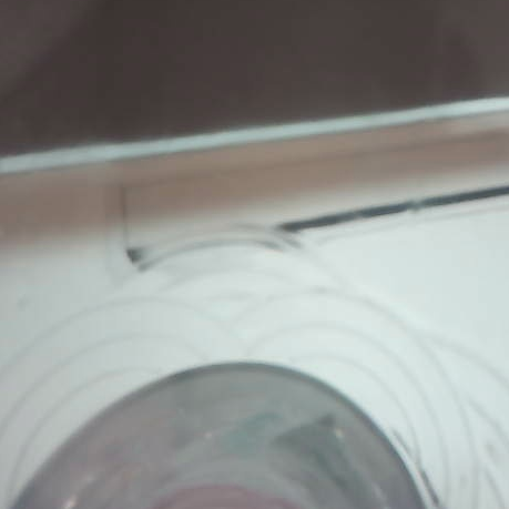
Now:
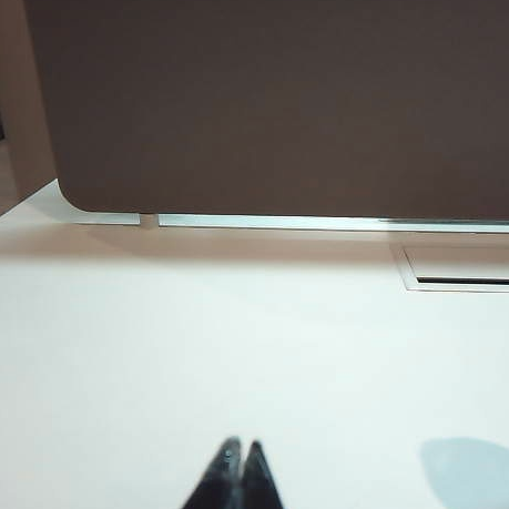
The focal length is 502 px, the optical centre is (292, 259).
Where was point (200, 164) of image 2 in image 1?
out of view
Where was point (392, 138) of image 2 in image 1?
[52, 28]
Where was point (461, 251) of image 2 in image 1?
[203, 186]
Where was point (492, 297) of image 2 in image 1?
[226, 268]
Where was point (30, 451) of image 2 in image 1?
out of view
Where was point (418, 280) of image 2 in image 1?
[128, 253]
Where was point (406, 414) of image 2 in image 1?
out of view
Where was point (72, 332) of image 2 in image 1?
out of view
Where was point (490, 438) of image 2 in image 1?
out of view
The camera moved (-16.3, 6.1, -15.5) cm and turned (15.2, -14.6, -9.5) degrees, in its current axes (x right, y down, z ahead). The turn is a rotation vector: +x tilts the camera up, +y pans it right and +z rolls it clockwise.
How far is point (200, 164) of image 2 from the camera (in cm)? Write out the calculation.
Same point in image 1: out of view, so can't triangulate
Estimated depth ≈ 59.3 cm
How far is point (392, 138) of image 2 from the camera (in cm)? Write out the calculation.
Same point in image 1: (52, 28)
Lens distortion: small
With the camera's turn undone = (52, 28) rotated by (-15.2, 14.6, 9.5) degrees = (232, 165)
Shift in x = 232 - 392 = -160 px
Pixels from centre = 232 - 292 = -60 px
Depth = (focal length × move right - pixels from centre × move ahead) / shift = (502 × (-16.3) - (-60) × (-15.5)) / (-160) = (-8182.6 - 930) / (-160) = -9112.6 / (-160) = 57.0 cm
